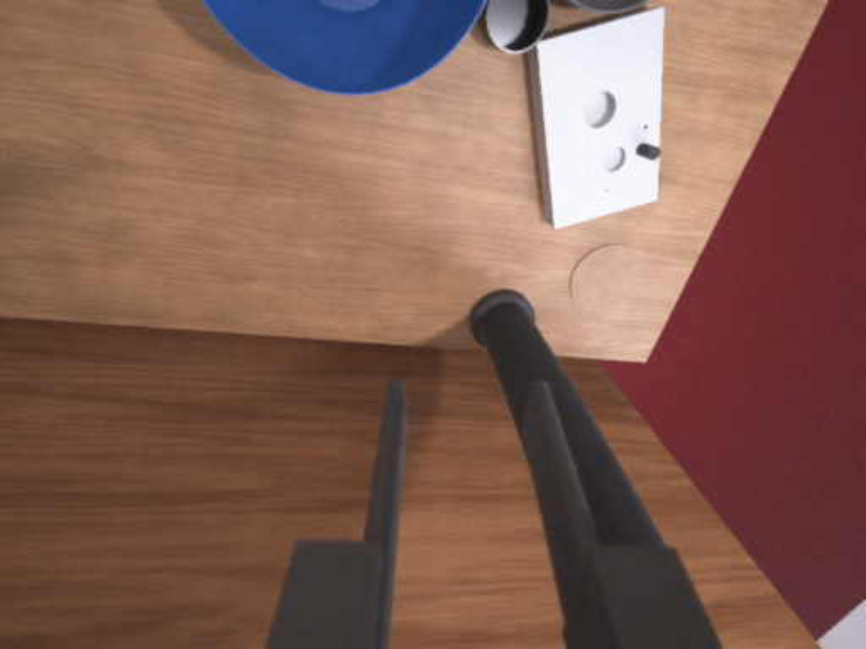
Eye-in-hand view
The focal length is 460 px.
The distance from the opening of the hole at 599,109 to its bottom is 1.8 cm.
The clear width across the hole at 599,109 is 3.7 cm.
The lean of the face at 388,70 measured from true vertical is 21°.
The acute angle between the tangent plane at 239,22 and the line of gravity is 14°.
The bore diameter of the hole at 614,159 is 2.8 cm.
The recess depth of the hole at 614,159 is 1.1 cm.
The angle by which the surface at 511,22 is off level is 0°.
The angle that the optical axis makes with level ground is 58°.
